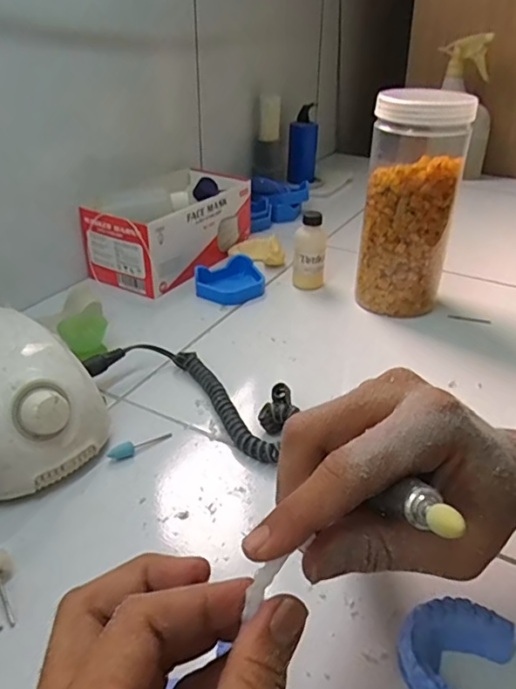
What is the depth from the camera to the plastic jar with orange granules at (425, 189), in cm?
54.9
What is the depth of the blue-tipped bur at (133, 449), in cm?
39.7
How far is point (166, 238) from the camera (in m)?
0.625
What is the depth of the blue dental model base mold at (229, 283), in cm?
61.6
